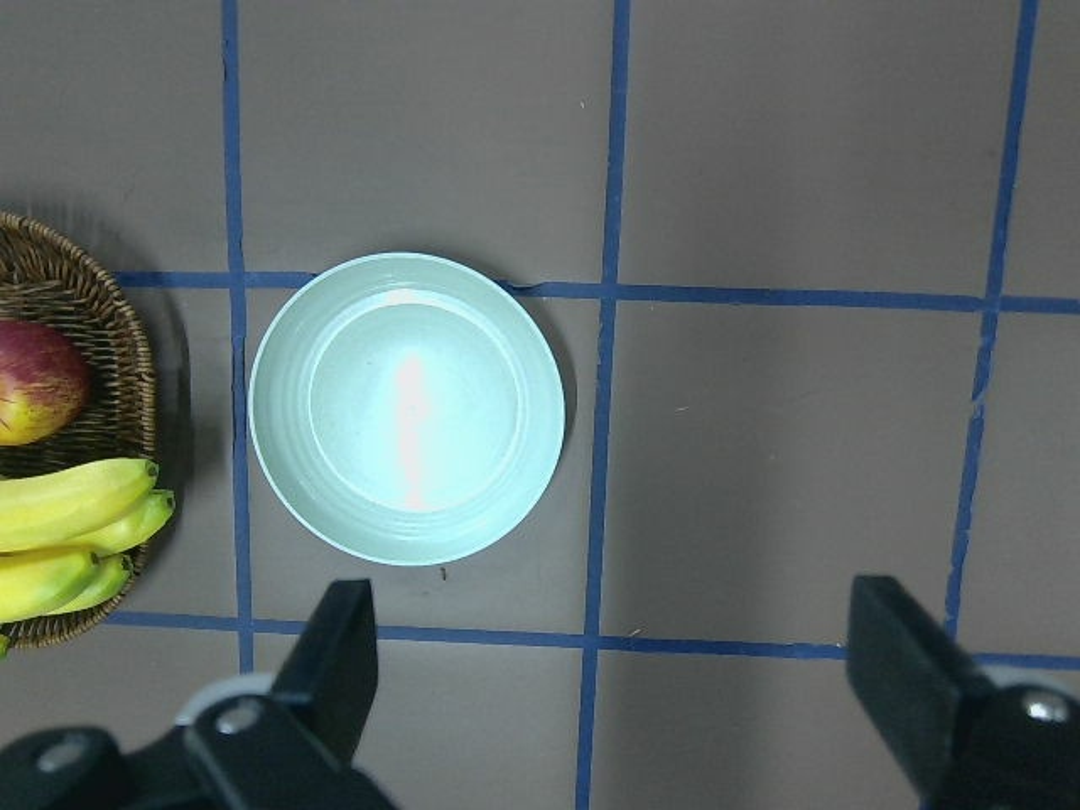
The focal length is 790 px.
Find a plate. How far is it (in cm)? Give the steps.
Pixel: (407, 409)
Edges: (293, 297), (518, 522)
Apparent size = sqrt((518 - 293)**2 + (522 - 297)**2) = 318 px
Physical size ~ 20.0 cm
Depth = focal length * physical size / apparent size = 790 * 20.0 / 318 = 49.7 cm
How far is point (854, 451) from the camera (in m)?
0.51
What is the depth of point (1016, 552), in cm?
52.0
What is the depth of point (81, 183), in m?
0.50
